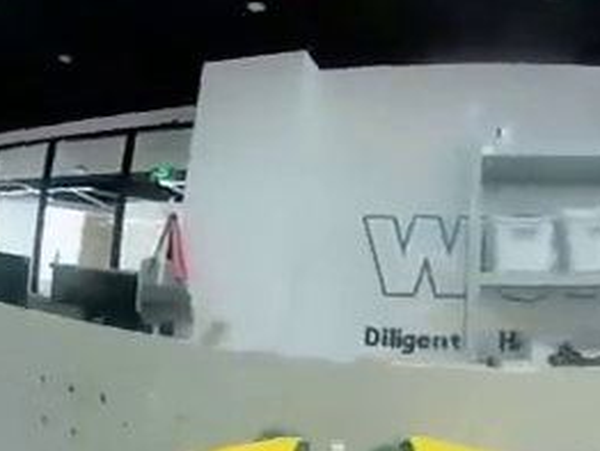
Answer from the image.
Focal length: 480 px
the spot at (x=179, y=289) distance from viewpoint: 8.9 ft
the spot at (x=152, y=145) distance from viewpoint: 13.2 ft
the spot at (x=525, y=88) distance from viewpoint: 8.3 ft
the spot at (x=12, y=257) distance from viewpoint: 8.6 ft
the spot at (x=438, y=289) distance from viewpoint: 8.3 ft
the spot at (x=216, y=317) distance from viewpoint: 9.1 ft
distance from the spot at (x=438, y=289) to the spot at (x=179, y=289): 4.8 ft
the spot at (x=372, y=3) range from camera: 8.0 ft
